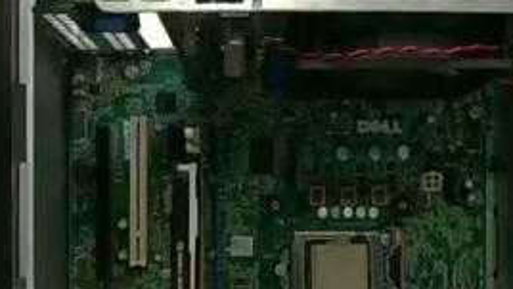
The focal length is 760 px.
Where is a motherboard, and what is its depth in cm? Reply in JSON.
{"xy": [240, 209], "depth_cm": 44.4}
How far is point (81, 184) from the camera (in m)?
0.442
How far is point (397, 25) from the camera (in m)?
0.299
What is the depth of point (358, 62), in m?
0.303
